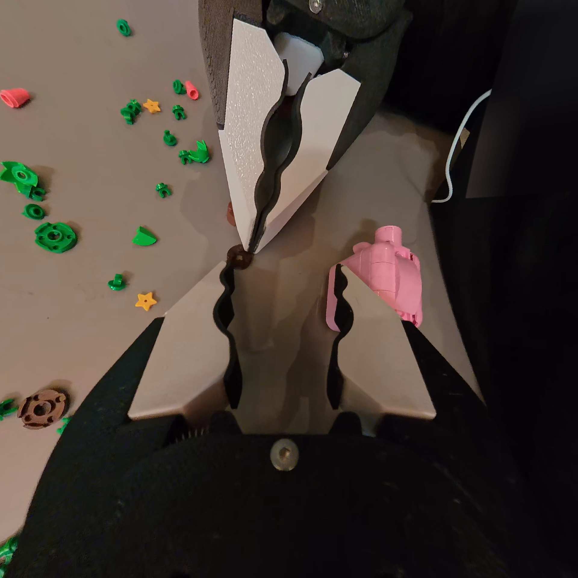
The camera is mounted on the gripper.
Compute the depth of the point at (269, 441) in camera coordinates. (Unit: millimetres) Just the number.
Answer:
52
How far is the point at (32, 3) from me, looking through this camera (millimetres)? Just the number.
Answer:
158
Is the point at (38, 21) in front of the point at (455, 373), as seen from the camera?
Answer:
No.
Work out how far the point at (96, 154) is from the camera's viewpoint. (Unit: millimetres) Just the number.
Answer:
146
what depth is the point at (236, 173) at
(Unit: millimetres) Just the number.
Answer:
125
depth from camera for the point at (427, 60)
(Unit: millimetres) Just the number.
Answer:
215
